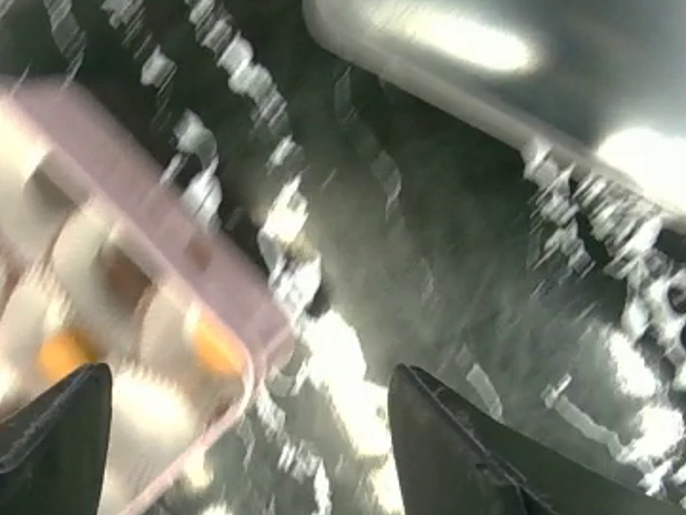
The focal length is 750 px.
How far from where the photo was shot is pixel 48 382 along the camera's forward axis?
0.364 meters

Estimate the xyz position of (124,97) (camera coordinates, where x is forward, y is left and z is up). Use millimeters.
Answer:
(345, 103, 75)

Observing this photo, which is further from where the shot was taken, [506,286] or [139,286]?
[139,286]

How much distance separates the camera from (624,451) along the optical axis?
32.3 centimetres

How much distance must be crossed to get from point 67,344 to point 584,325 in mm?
239

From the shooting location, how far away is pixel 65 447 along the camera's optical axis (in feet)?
0.356

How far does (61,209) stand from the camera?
0.342m

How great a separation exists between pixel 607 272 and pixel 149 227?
18.6cm

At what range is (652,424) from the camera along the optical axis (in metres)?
0.317

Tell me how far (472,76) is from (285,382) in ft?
0.533

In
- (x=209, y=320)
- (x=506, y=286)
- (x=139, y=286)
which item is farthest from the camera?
(x=139, y=286)

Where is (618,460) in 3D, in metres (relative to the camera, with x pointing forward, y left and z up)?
(0.325, -0.115, -0.086)

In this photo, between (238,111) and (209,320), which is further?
(238,111)

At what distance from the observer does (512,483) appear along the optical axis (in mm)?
88

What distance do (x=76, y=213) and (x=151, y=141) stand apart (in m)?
0.049

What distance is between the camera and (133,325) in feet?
1.116

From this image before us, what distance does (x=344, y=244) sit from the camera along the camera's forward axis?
1.093 ft

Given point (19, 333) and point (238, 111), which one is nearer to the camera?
point (238, 111)

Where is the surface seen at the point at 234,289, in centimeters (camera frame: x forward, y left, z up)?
(32.1, 4.7, -1.4)

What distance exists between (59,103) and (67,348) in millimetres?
120

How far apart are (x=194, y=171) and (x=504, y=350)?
160 millimetres

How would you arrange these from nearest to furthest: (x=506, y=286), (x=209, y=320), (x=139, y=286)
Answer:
1. (x=209, y=320)
2. (x=506, y=286)
3. (x=139, y=286)

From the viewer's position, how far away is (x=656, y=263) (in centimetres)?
30.2
